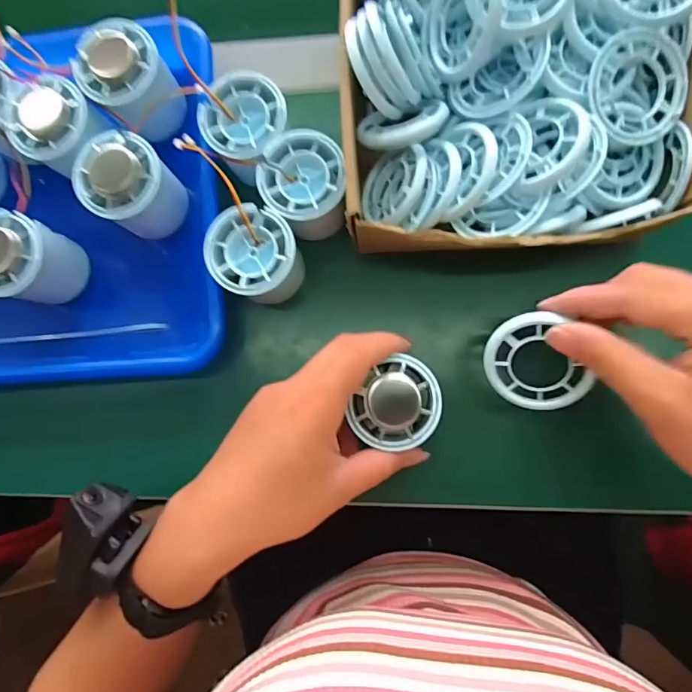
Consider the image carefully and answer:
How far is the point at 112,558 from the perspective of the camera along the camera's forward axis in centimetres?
24.4

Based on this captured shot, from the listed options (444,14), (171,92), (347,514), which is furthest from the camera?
(347,514)

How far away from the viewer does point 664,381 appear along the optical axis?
0.666 feet

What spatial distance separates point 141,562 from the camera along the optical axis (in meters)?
0.25

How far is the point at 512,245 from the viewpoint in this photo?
0.828ft

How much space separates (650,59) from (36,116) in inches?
14.35

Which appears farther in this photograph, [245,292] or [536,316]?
[245,292]

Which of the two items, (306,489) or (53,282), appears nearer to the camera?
(306,489)

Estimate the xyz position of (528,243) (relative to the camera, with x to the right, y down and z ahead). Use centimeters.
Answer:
(10.0, -5.6, 25.2)

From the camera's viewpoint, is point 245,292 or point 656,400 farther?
point 245,292

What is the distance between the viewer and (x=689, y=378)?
0.20m

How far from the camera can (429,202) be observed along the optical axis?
0.896 feet

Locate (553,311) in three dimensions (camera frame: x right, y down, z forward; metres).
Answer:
(0.110, -0.018, 0.245)

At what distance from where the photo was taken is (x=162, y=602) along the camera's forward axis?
9.48 inches

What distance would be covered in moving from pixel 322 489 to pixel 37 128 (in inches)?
11.29

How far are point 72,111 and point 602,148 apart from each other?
12.46 inches

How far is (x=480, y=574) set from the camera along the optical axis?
0.34 metres

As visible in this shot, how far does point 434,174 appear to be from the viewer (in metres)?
0.27

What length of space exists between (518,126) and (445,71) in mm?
59

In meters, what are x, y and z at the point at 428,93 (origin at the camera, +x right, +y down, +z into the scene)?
(0.051, -0.155, 0.281)

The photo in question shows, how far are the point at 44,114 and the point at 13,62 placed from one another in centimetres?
6.3

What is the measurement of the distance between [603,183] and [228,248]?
8.82 inches

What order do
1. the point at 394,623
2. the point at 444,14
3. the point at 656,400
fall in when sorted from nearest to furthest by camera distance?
the point at 656,400
the point at 394,623
the point at 444,14
